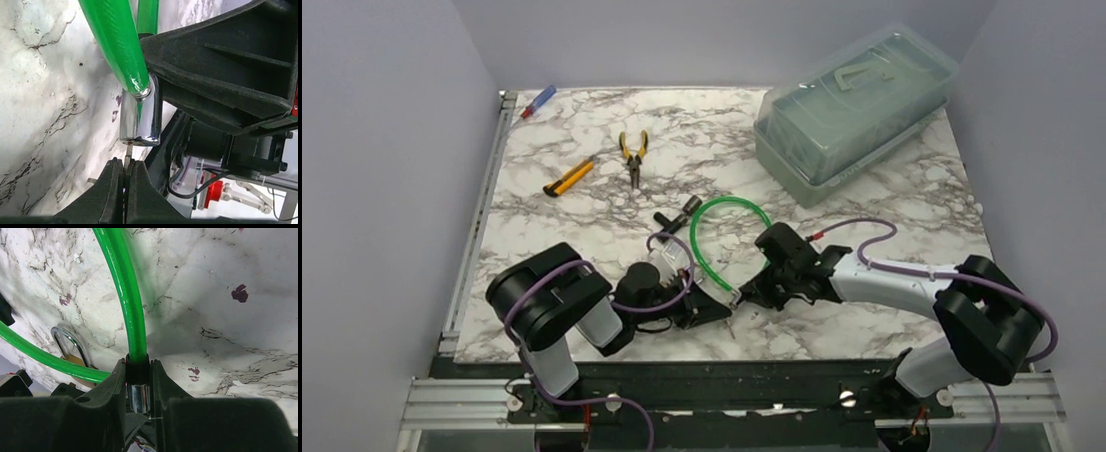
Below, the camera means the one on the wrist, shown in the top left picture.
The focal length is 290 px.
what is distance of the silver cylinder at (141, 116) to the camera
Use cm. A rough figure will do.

The camera is 14 centimeters from the silver cylinder at (141, 116).

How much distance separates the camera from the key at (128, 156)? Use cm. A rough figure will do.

The camera is 15 centimeters from the key at (128, 156).

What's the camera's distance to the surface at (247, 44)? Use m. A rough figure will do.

Close to 0.16 meters.

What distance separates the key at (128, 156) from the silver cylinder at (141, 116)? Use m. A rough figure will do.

Approximately 0.02 meters.

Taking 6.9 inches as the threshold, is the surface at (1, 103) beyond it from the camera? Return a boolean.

false

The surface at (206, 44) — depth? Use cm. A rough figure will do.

Estimated at 15 centimeters.

